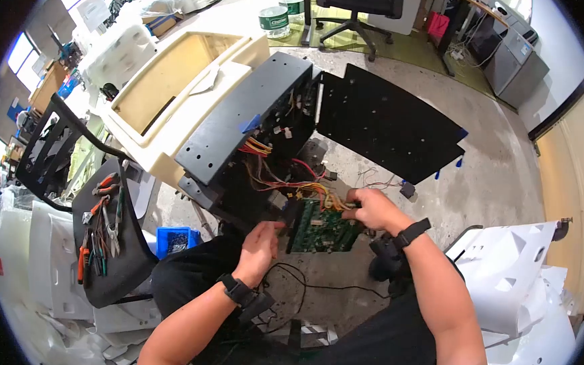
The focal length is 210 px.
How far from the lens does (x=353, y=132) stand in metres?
0.50

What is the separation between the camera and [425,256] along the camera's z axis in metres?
0.26

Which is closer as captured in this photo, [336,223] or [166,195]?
[336,223]

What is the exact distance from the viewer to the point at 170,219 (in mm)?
876

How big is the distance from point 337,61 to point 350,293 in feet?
4.30

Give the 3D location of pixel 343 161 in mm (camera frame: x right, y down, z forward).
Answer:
(231, -94, 907)

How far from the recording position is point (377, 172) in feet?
2.89

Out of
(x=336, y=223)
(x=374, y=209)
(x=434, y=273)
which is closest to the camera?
(x=434, y=273)

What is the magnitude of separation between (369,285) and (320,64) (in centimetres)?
125.4

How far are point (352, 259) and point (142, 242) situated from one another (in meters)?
0.72

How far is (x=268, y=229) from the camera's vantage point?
1.199 ft

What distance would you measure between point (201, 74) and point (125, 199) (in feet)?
1.26

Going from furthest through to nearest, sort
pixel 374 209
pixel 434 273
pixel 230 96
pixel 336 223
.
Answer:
pixel 336 223 → pixel 374 209 → pixel 230 96 → pixel 434 273

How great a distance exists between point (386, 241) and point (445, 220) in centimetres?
70.6

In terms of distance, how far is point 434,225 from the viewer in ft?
2.50

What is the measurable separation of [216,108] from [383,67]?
1275 mm

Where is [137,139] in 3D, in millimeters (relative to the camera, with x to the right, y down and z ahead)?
(-292, -85, 307)

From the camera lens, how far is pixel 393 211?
334mm

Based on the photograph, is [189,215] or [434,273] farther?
[189,215]

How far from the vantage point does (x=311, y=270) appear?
29.47 inches

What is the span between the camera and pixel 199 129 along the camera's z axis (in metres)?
0.28

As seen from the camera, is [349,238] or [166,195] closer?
[349,238]

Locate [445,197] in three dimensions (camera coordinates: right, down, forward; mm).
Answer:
(727, 62, 789)
